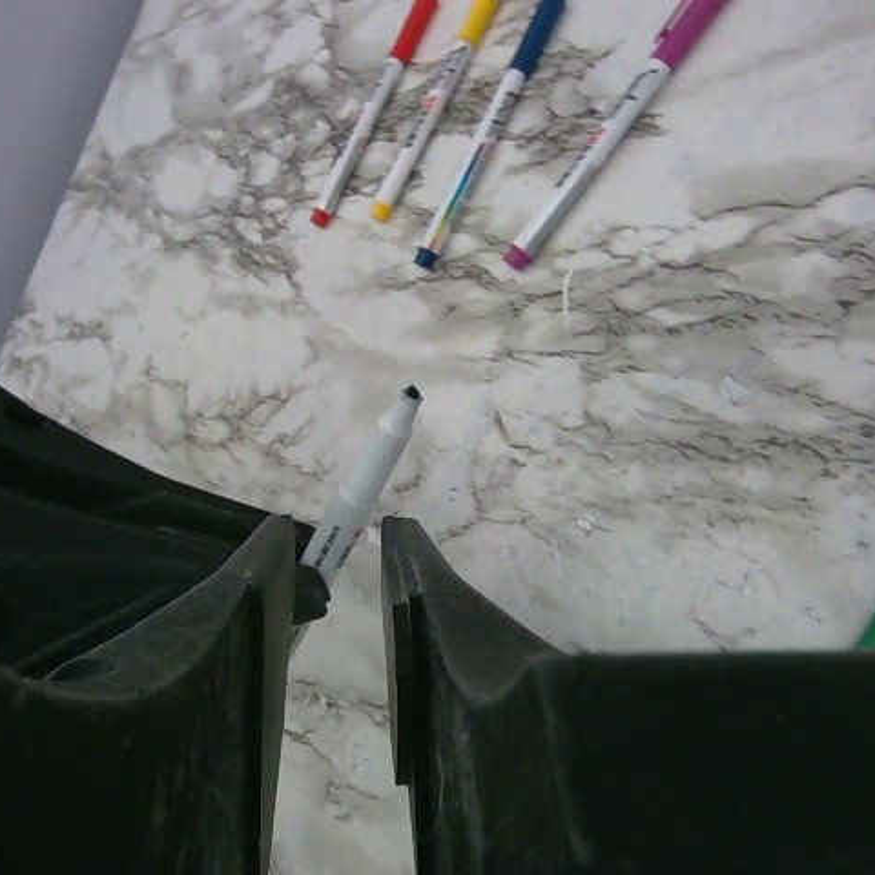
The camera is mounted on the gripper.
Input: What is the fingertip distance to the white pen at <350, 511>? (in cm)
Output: Approximately 1.4 centimetres.
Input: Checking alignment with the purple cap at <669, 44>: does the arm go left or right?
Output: Right!
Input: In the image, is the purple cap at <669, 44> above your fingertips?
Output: Yes.
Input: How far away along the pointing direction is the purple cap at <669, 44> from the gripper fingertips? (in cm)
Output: The purple cap at <669, 44>: 22.5 centimetres.
